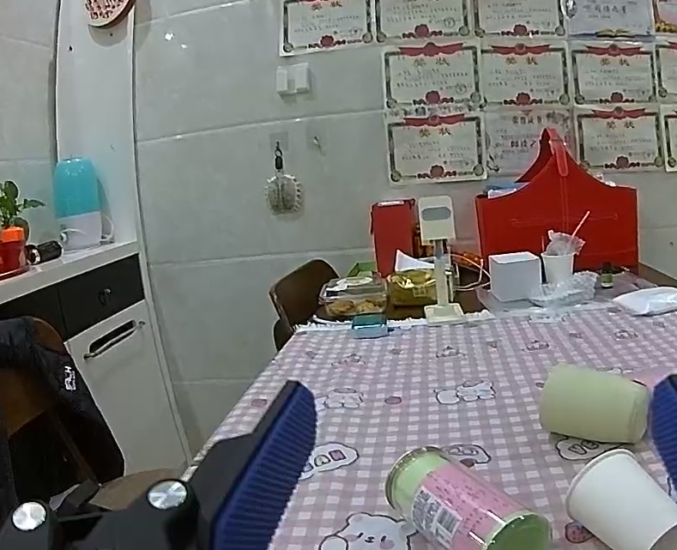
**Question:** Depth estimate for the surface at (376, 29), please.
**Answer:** It's 140.0 cm away.

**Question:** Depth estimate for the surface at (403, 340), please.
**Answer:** It's 90.7 cm away.

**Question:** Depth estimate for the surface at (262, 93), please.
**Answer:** It's 149.8 cm away.

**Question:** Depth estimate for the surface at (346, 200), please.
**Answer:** It's 151.1 cm away.

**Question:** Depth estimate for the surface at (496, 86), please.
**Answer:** It's 136.6 cm away.

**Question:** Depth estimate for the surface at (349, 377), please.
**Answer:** It's 77.0 cm away.

